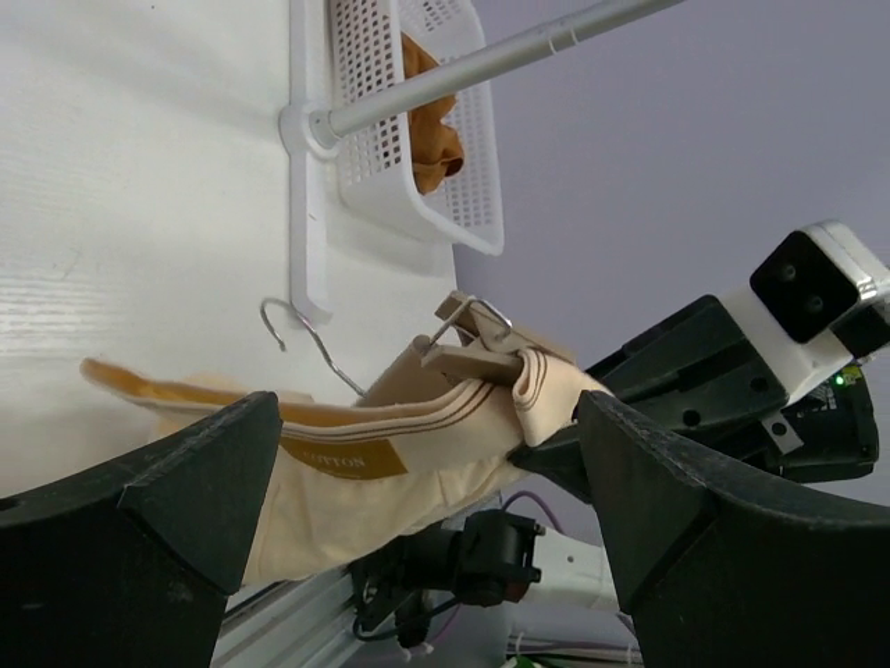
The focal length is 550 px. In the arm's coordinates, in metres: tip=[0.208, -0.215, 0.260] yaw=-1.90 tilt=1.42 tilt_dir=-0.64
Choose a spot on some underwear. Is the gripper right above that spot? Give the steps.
Underwear: at (403, 466)
Spot straight below the gripper: left of the picture
Error right in the picture ≈ 0.046 m
Error up in the picture ≈ -0.011 m
Picture right, in the arm's axes = (cos(yaw), sin(yaw)) = (cos(-1.90), sin(-1.90)) = (-0.323, -0.946)
Picture up, in the arm's axes = (-sin(yaw), cos(yaw)) = (0.946, -0.323)
Move = error right × picture right + error up × picture up = 0.046 × (-0.323, -0.946) + (-0.011) × (0.946, -0.323) = (-0.025, -0.040) m
Goal = tip + move = (0.208, -0.215) + (-0.025, -0.040) = (0.183, -0.255) m
Distance to move = √((-0.025)² + (-0.040)²) = 0.047 m
Lined up (within 0.02 m)? 0.047 ≥ 0.02, so no
